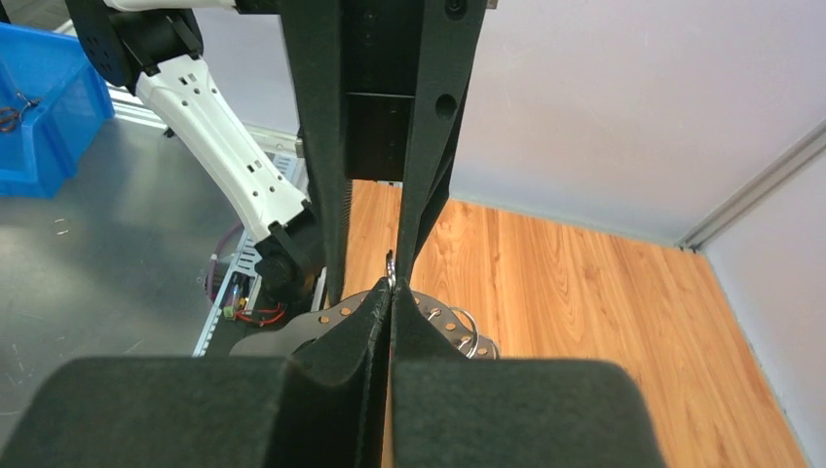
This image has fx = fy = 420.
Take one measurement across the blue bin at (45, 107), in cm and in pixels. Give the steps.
Real size ≈ 22.8 cm
Opposite edges: (56, 33), (56, 191)
Apparent size = 191 − 33 = 158 px
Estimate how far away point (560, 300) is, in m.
0.666
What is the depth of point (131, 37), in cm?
37.2
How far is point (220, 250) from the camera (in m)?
0.574
